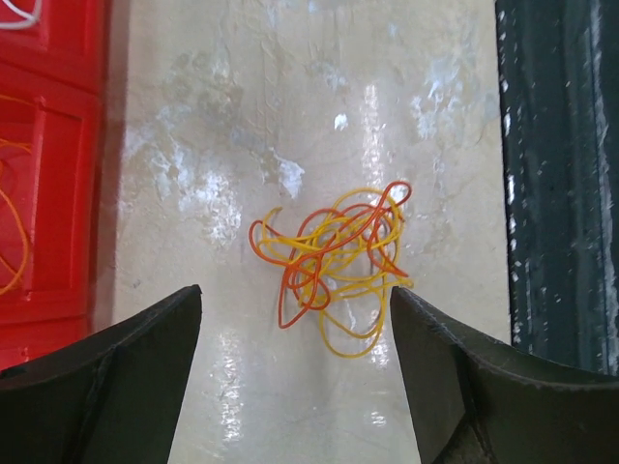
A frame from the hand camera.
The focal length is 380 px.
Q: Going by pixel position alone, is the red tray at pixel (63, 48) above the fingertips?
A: Yes.
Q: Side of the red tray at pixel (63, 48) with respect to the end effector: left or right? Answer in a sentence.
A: To line up with the red tray at pixel (63, 48), the gripper must shift left.
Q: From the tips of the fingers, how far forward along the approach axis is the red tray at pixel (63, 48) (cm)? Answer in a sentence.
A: Along where the gripper points, the separation between its tips and the red tray at pixel (63, 48) is 11.7 cm.
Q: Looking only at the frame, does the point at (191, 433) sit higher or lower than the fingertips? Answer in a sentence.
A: The point at (191, 433) is lower in the frame.
